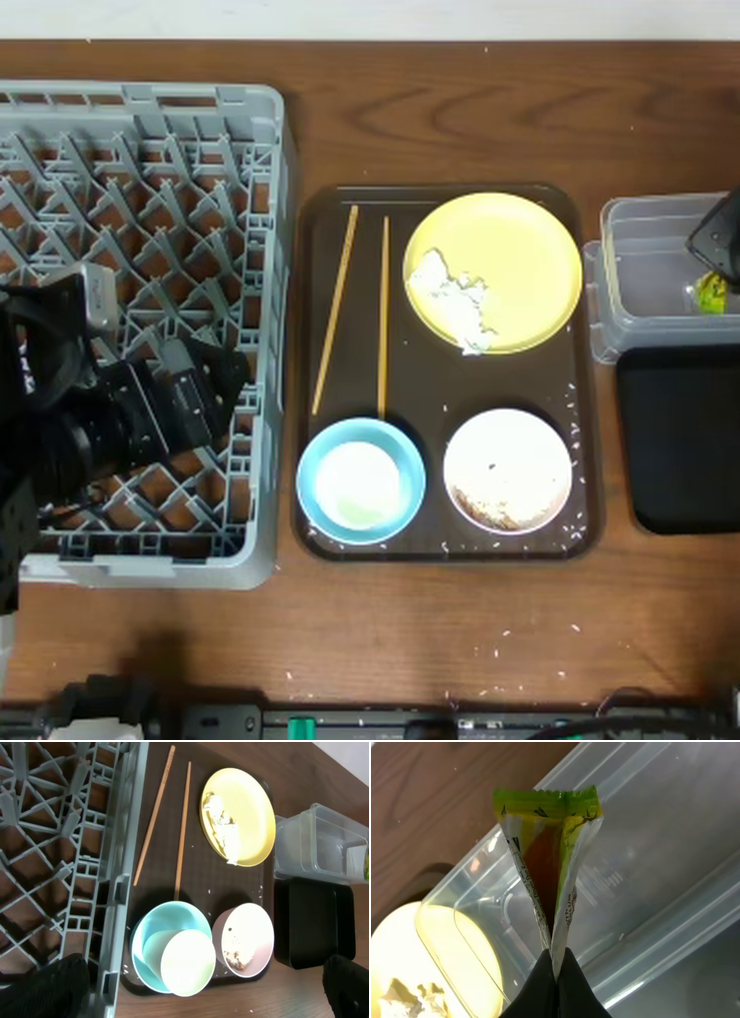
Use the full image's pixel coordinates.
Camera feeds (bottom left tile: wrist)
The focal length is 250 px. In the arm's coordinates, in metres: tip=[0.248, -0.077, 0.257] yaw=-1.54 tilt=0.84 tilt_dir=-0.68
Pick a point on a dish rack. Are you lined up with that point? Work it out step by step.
Dish rack: pixel (25, 857)
Going straight down, the gripper lands at: (78, 931)
Gap right in the picture: about -0.061 m
Gap up in the picture: about 0.085 m
Picture right, in the arm's axes = (cos(yaw), sin(yaw)) = (cos(-1.54), sin(-1.54)) = (0.031, -1.000)
Picture up, in the arm's axes = (-sin(yaw), cos(yaw)) = (1.000, 0.031)
Move = gap right * picture right + gap up * picture up = -0.061 * (0.031, -1.000) + 0.085 * (1.000, 0.031) = (0.083, 0.064) m
New position = tip + move = (0.248, -0.077) + (0.083, 0.064) = (0.331, -0.013) m
Length of the move = sqrt(0.083^2 + 0.064^2) = 0.105 m
Lined up (within 0.02 m)? 0.105 >= 0.02, so no
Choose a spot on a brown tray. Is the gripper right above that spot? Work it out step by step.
Brown tray: pixel (263, 887)
Going straight down, the gripper lands at: (78, 931)
Gap right in the picture: about 0.335 m
Gap up in the picture: about 0.078 m
Picture right, in the arm's axes = (cos(yaw), sin(yaw)) = (cos(-1.54), sin(-1.54)) = (0.031, -1.000)
Picture up, in the arm's axes = (-sin(yaw), cos(yaw)) = (1.000, 0.031)
Move = gap right * picture right + gap up * picture up = 0.335 * (0.031, -1.000) + 0.078 * (1.000, 0.031) = (0.088, -0.333) m
New position = tip + move = (0.248, -0.077) + (0.088, -0.333) = (0.336, -0.410) m
Length of the move = sqrt(0.088^2 + (-0.333)^2) = 0.344 m
Lined up (within 0.02 m)? 0.344 >= 0.02, so no
